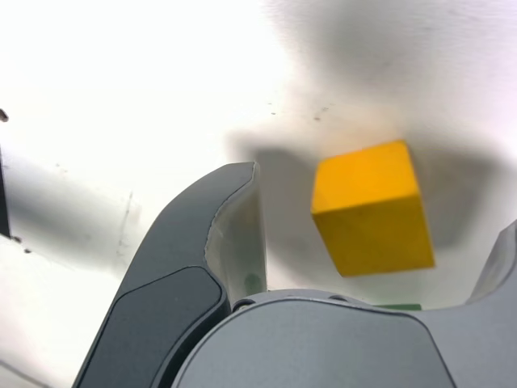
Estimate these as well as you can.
grip width for the yellow block - 0.039 metres.
